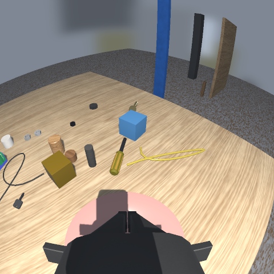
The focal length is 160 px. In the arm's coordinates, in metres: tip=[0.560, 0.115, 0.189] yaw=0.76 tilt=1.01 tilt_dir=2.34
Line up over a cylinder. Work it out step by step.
Cylinder: at (90, 155)
Where the gripper would land if lowered vertically: (126, 245)
Error right in the picture: about -0.074 m
Error up in the picture: about 0.174 m
Picture right, in the arm's axes = (cos(yaw), sin(yaw)) = (cos(0.76), sin(0.76)) = (0.725, 0.689)
Picture up, in the arm's axes = (-sin(yaw), cos(yaw)) = (-0.689, 0.725)
Move = error right * picture right + error up * picture up = -0.074 * (0.725, 0.689) + 0.174 * (-0.689, 0.725) = (-0.174, 0.075) m
New position = tip + move = (0.560, 0.115) + (-0.174, 0.075) = (0.386, 0.190) m
Length of the move = sqrt((-0.174)^2 + 0.075^2) = 0.189 m
Already lined up (within 0.02 m)? 0.189 >= 0.02, so no
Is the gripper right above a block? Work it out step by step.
Block: at (59, 169)
Where the gripper would land if lowered vertically: (126, 245)
Error right in the picture: about -0.128 m
Error up in the picture: about 0.127 m
Picture right, in the arm's axes = (cos(yaw), sin(yaw)) = (cos(0.76), sin(0.76)) = (0.725, 0.689)
Picture up, in the arm's axes = (-sin(yaw), cos(yaw)) = (-0.689, 0.725)
Move = error right * picture right + error up * picture up = -0.128 * (0.725, 0.689) + 0.127 * (-0.689, 0.725) = (-0.180, 0.004) m
New position = tip + move = (0.560, 0.115) + (-0.180, 0.004) = (0.380, 0.119) m
Length of the move = sqrt((-0.180)^2 + 0.004^2) = 0.180 m
Lined up (within 0.02 m)? 0.180 >= 0.02, so no
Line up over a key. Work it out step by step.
Key: at (19, 202)
Where the gripper would land if lowered vertically: (126, 245)
Error right in the picture: about -0.227 m
Error up in the picture: about 0.064 m
Picture right, in the arm's axes = (cos(yaw), sin(yaw)) = (cos(0.76), sin(0.76)) = (0.725, 0.689)
Picture up, in the arm's axes = (-sin(yaw), cos(yaw)) = (-0.689, 0.725)
Move = error right * picture right + error up * picture up = -0.227 * (0.725, 0.689) + 0.064 * (-0.689, 0.725) = (-0.209, -0.110) m
New position = tip + move = (0.560, 0.115) + (-0.209, -0.110) = (0.351, 0.005) m
Length of the move = sqrt((-0.209)^2 + (-0.110)^2) = 0.236 m
Already lined up (within 0.02 m)? 0.236 >= 0.02, so no
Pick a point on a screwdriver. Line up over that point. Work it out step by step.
Screwdriver: at (117, 160)
Where the gripper would land if lowered vertically: (126, 245)
Error right in the picture: about -0.017 m
Error up in the picture: about 0.178 m
Picture right, in the arm's axes = (cos(yaw), sin(yaw)) = (cos(0.76), sin(0.76)) = (0.725, 0.689)
Picture up, in the arm's axes = (-sin(yaw), cos(yaw)) = (-0.689, 0.725)
Move = error right * picture right + error up * picture up = -0.017 * (0.725, 0.689) + 0.178 * (-0.689, 0.725) = (-0.135, 0.117) m
New position = tip + move = (0.560, 0.115) + (-0.135, 0.117) = (0.425, 0.232) m
Length of the move = sqrt((-0.135)^2 + 0.117^2) = 0.179 m
Already lined up (within 0.02 m)? 0.179 >= 0.02, so no
